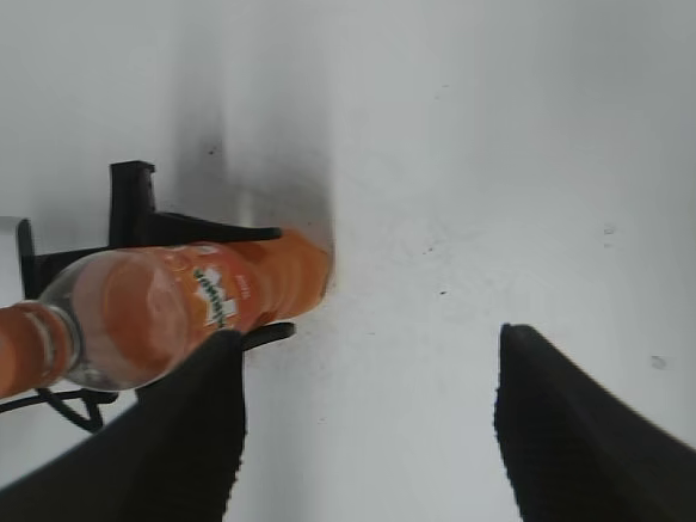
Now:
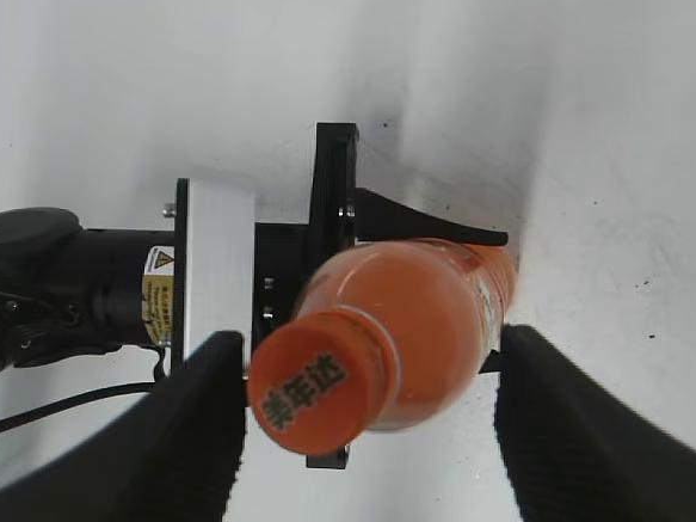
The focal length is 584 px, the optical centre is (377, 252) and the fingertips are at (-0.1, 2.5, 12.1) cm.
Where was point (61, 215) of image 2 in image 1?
out of view
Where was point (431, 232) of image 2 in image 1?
[199, 236]
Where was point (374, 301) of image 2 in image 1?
[65, 294]
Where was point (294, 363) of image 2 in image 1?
out of view
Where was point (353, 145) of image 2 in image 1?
[145, 176]
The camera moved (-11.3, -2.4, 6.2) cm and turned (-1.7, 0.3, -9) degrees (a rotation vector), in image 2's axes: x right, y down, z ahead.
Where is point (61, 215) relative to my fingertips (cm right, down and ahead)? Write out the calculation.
Same point in image 1: out of view, so can't triangulate
Depth ≈ 28.4 cm
Right of the camera ≈ -15.2 cm
Down from the camera ≈ -1.8 cm
Offset = (right, down, depth) - fingertips = (-15.2, -1.8, 28.4) - (-0.1, 2.5, 12.1) = (-15.1, -4.3, 16.3) cm
Between the fingers? no
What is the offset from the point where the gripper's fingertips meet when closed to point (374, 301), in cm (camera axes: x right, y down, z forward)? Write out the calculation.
Same point in image 1: (65, 294)
Lens distortion: small
Corrected for the turn = (65, 294) rotated by (1.7, -0.3, 9) degrees = (60, 227)
Disparity in x = 60 - 374 = -314 px
Pixels from centre = 60 - 377 = -317 px
Depth = (focal length · move right - pixels from centre · move ahead) / disparity = (584 · (-11.3) - (-317) · 6.2) / (-314) = (-6599.2 - (-1965.4)) / (-314) = -4633.8 / (-314) = 14.8 cm
Right of the camera = (x - centre x) · depth / focal length = (374 - 377) · 14.8 / 584 = -0.1 cm
Down from the camera = (y - centre y) · depth / focal length = (301 - 252) · 14.8 / 584 = 1.2 cm
Offset = (right, down, depth) - fingertips = (-0.1, 1.2, 14.8) - (-0.1, 2.5, 12.1) = (0.0, -1.3, 2.7) cm
Between the fingers? no
